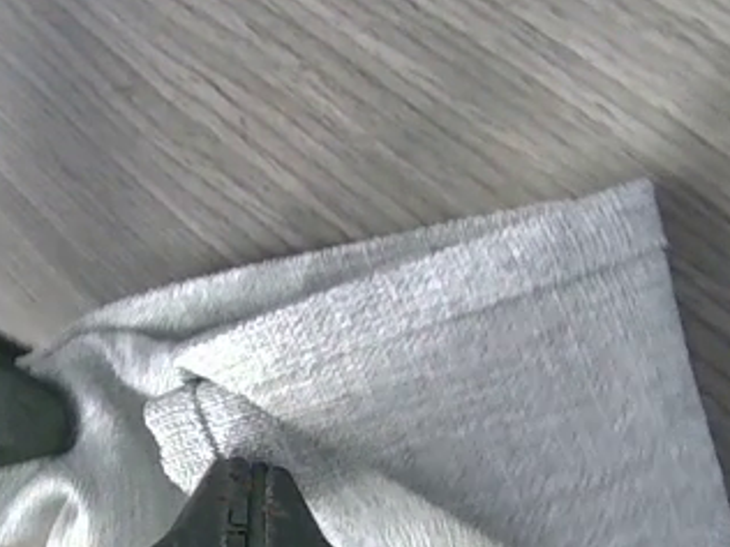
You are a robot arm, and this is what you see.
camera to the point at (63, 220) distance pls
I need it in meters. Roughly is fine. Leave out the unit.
0.21
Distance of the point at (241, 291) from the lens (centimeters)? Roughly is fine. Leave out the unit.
17
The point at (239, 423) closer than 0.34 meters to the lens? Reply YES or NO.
YES
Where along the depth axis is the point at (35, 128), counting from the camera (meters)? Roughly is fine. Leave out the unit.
0.21
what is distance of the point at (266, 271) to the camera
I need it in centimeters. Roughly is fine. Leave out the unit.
17
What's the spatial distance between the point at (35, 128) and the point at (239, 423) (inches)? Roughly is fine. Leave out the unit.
4
